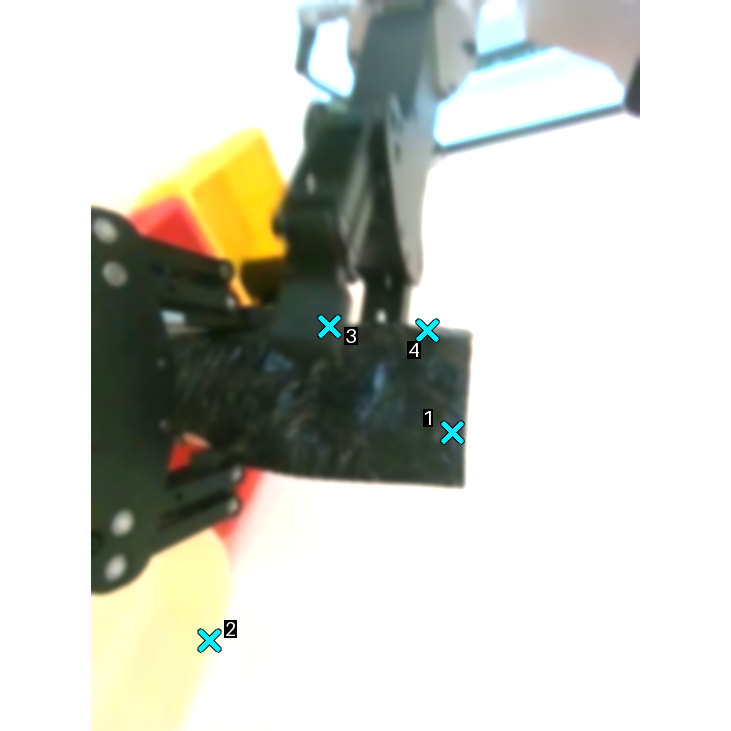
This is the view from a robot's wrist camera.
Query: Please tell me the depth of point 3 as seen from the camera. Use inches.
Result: Roughly 4.9 inches
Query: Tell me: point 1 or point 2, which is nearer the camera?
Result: Point 1
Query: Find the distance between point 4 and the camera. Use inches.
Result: Roughly 5.4 inches
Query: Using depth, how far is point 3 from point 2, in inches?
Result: Roughly 13.5 inches
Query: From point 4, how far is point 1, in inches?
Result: Roughly 1.3 inches
